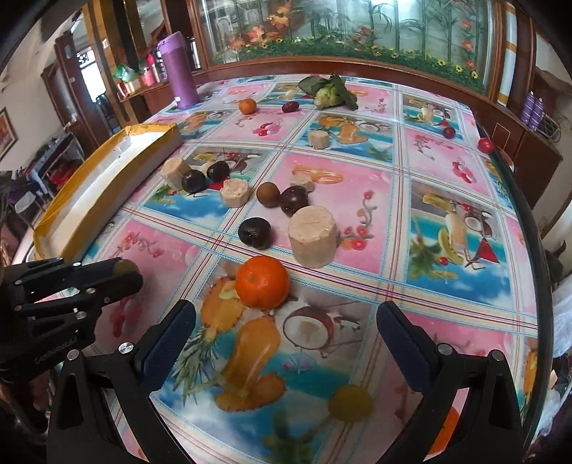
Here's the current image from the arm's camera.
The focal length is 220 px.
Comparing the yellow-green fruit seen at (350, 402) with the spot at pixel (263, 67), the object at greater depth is the spot at pixel (263, 67).
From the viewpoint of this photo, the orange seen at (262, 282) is 13 cm away.
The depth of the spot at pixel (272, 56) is 97 cm.
